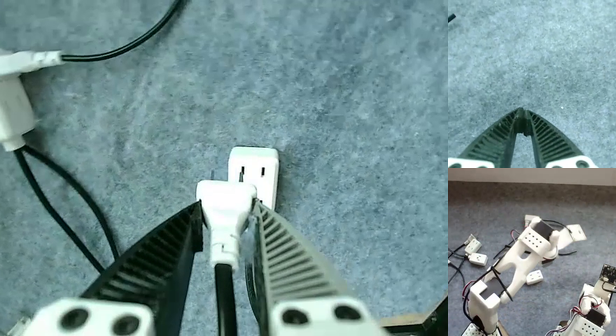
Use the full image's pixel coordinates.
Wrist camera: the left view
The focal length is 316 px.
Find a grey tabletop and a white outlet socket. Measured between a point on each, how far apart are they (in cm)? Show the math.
Grey tabletop: pixel (350, 105), depth ≈ 18.8 cm
White outlet socket: pixel (253, 172), depth ≈ 18.6 cm
Gap across the image ≈ 6.9 cm
Depth gap = 18.8 - 18.6 = 0.2 cm
Distance = sqrt(gap across the image^2 + depth gap^2) = sqrt(6.9^2 + 0.2^2) = 6.9 cm
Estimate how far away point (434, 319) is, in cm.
24.6
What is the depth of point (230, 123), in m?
0.196
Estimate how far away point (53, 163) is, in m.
0.210
